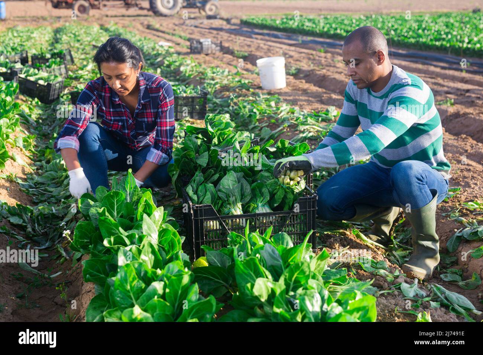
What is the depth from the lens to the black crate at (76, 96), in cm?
669.1
